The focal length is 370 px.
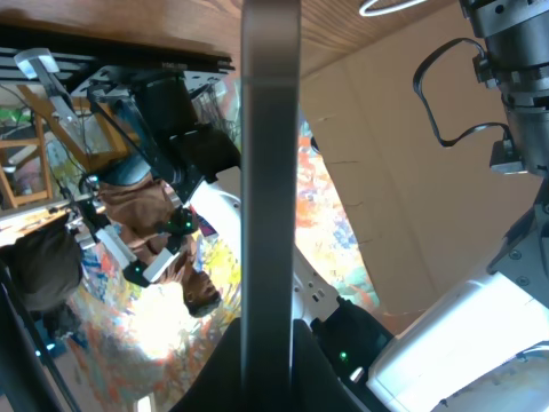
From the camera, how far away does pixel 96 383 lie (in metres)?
3.40

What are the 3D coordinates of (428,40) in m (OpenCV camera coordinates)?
(0.314, -0.338, 0.754)

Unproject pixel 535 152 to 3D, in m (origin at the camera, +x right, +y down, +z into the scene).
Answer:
(0.142, -0.029, 0.200)

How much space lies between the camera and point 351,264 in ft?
8.19

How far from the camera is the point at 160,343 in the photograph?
3.10m

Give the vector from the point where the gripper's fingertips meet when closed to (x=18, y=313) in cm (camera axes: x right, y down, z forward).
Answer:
(-16.7, 3.6, 14.6)

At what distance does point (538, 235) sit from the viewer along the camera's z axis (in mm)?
199

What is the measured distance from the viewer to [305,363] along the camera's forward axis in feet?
0.23

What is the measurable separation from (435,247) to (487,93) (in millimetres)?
343

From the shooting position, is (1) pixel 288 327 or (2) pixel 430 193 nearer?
(1) pixel 288 327

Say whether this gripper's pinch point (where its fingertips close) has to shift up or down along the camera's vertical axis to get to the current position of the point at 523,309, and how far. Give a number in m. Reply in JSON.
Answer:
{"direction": "down", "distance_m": 0.030}

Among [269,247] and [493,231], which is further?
[493,231]

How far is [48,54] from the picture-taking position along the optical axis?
288mm

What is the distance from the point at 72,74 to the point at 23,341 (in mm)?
241

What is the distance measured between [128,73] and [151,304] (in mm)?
2939

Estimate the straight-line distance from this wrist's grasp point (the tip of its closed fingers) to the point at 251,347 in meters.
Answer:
0.03

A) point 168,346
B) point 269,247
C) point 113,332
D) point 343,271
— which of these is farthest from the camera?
point 113,332

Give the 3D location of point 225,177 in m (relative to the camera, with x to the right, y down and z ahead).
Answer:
(-0.053, -0.031, 0.408)

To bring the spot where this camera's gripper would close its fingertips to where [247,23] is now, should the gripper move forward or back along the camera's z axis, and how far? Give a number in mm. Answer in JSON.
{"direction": "back", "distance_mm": 39}

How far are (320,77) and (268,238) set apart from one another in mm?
877

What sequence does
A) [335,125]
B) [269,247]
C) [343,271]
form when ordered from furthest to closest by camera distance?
1. [343,271]
2. [335,125]
3. [269,247]

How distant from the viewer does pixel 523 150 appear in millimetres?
208

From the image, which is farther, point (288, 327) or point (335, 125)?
point (335, 125)

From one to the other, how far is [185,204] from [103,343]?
11.412 ft

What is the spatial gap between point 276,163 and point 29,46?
12.34 inches

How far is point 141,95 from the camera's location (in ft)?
1.38

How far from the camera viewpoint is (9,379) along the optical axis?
228 millimetres
